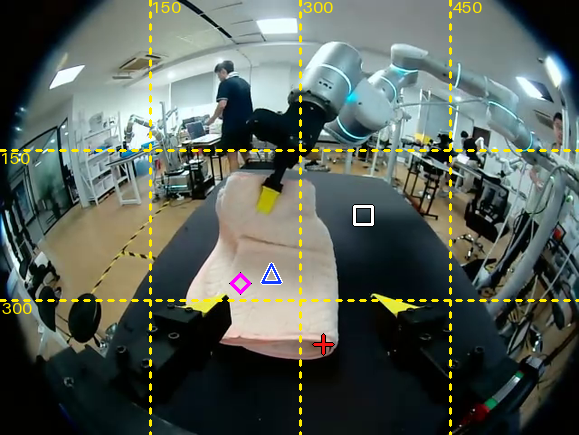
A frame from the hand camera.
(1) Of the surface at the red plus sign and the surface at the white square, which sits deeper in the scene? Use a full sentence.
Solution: Between the surface at the red plus sign and the surface at the white square, the one lying at greater depth is the surface at the white square.
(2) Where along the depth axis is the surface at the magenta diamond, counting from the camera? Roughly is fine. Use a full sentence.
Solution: The surface at the magenta diamond appears at a camera distance of 10 inches.
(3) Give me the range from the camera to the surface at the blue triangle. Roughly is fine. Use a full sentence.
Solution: In this image, the depth of the surface at the blue triangle is roughly 11 inches.
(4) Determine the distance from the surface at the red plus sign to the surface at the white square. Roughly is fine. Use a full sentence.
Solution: The surface at the white square lies at a distance from the surface at the red plus sign of about 15 inches.
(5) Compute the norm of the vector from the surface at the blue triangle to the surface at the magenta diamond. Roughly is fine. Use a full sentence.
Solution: The surface at the blue triangle and the surface at the magenta diamond sit about 2 inches from each other.
